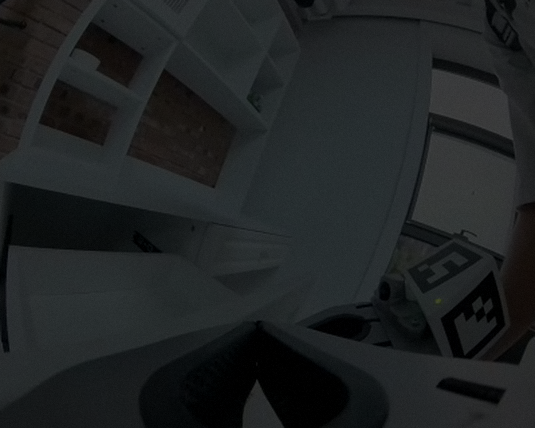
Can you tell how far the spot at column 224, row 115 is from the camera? 1.06 metres from the camera.
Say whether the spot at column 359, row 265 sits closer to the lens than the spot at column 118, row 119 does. no
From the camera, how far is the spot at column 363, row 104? 1.29 metres from the camera.
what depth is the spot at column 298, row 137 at Roughly 1.43 metres from the viewpoint.
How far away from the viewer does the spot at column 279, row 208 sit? Roughly 1.38 metres.
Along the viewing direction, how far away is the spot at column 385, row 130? Roughly 1.20 metres.
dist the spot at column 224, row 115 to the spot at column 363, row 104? I get 0.98 metres.
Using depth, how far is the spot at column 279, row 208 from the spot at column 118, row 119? ~1.04 metres
